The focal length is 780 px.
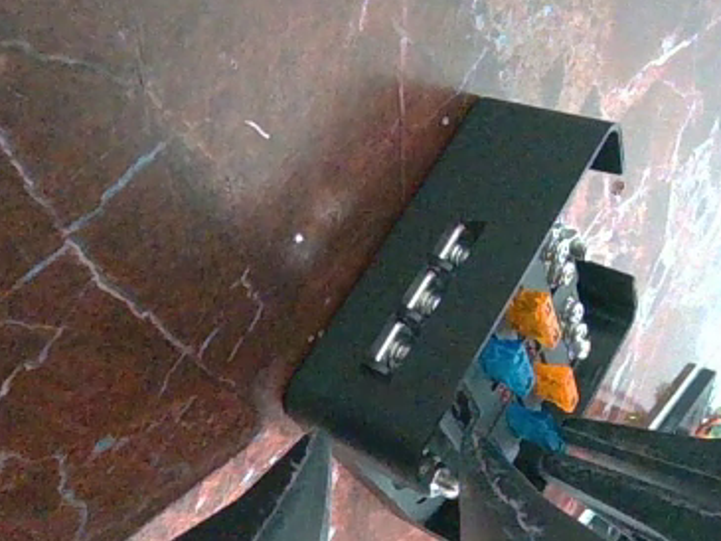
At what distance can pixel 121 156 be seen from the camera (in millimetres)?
107

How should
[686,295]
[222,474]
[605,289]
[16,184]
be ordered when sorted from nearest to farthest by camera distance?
[16,184]
[222,474]
[605,289]
[686,295]

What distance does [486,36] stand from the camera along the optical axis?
0.173 m

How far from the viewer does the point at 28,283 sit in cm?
10.1

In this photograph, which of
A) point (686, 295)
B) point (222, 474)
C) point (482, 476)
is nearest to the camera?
point (482, 476)

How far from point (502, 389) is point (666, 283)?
0.769 ft

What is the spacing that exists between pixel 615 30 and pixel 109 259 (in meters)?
0.174

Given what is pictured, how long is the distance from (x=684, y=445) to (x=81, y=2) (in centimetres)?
13.9

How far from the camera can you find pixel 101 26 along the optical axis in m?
0.100

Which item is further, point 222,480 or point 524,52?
point 524,52

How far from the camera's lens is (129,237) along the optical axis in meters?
0.112

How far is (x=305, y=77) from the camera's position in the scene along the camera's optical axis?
0.131 m

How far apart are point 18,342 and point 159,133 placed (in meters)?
0.034

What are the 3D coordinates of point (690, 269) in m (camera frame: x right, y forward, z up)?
(0.177, 0.408, 0.000)

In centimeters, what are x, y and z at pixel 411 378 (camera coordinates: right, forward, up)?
(0.9, 14.0, -2.0)

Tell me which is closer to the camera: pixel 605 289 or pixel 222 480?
pixel 222 480

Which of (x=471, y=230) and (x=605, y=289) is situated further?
(x=605, y=289)

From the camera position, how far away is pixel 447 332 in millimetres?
143

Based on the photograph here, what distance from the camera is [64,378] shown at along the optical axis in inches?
4.32

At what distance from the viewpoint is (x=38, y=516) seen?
0.112 meters

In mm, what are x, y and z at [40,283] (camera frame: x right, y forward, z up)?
(-42, 103, -2)

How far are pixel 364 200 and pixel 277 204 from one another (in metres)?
0.025
